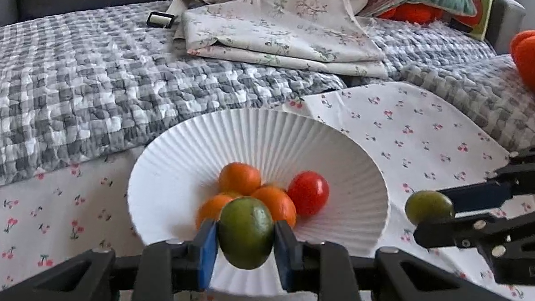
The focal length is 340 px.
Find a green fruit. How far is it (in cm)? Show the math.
Location: (246, 222)
Edge pixels: (245, 197), (245, 269)
Apparent span = 269 − 197 = 72 px
Actual span ≈ 3.2 cm
Distance from the camera = focal length × actual span ÷ apparent span = 340 × 3.2 ÷ 72 = 15.1 cm
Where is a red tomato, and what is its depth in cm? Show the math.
Location: (309, 191)
Edge pixels: (299, 173), (319, 210)
Apparent span = √((319 − 299)² + (210 − 173)²) = 42 px
Actual span ≈ 3.4 cm
Distance from the camera = focal length × actual span ÷ apparent span = 340 × 3.4 ÷ 42 = 27.5 cm
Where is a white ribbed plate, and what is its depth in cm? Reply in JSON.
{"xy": [176, 171], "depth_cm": 29.3}
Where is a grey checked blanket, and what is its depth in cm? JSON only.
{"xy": [14, 102], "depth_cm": 31.0}
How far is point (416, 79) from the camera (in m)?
0.463
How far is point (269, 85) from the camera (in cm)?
41.5
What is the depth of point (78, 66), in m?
0.373
